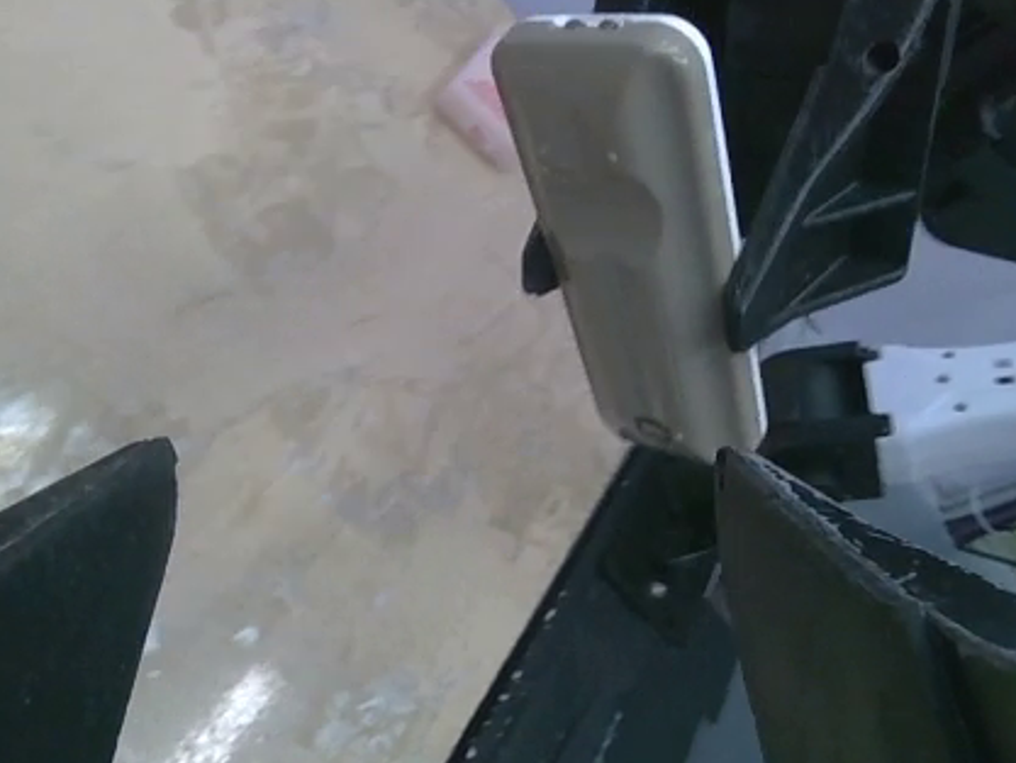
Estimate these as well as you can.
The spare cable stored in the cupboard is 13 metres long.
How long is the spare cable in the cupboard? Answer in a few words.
13 metres
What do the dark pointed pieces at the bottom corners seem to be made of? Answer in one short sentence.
They seem to be made of hard plastic.
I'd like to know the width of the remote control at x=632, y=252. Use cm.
4.6
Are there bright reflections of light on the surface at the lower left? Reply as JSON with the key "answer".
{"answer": "yes"}
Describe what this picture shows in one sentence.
A slim, rounded object with a pale edge, probably a remote control, is held between black gripper fingers near a blotchy beige surface, with another pair of dark jaws in the foreground.
